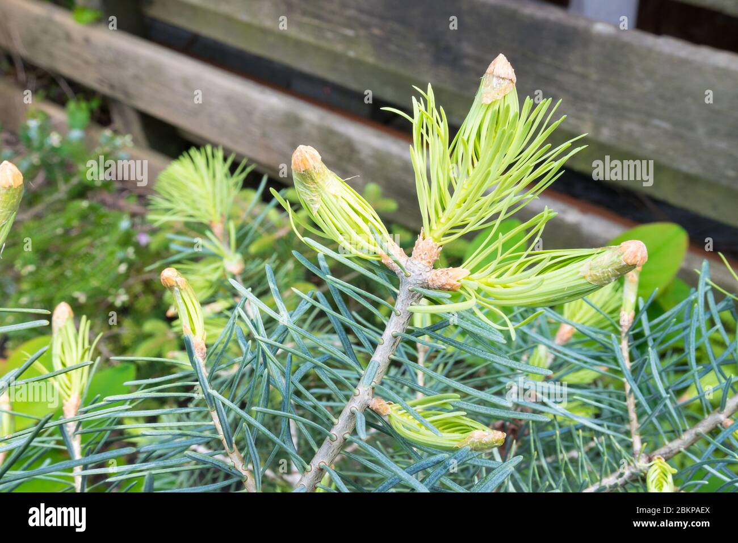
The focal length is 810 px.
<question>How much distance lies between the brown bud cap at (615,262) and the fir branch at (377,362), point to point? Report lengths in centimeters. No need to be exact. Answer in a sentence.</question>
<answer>Going straight from the brown bud cap at (615,262) to the fir branch at (377,362) covers 6 cm.</answer>
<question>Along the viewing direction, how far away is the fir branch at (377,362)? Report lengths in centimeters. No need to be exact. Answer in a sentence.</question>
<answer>The range from the camera to the fir branch at (377,362) is 20 cm.</answer>
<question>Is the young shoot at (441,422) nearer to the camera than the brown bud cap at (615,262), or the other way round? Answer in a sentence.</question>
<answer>From the camera's viewpoint, the closer of the brown bud cap at (615,262) and the young shoot at (441,422) is the brown bud cap.</answer>
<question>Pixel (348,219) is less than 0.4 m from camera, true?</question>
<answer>Yes.</answer>
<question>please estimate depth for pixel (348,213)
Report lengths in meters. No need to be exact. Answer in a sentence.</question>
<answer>The estimated depth of pixel (348,213) from the camera is 0.19 m.</answer>
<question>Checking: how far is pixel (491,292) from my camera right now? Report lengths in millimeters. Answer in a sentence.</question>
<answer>From where the picture was taken, pixel (491,292) is about 187 mm away.</answer>
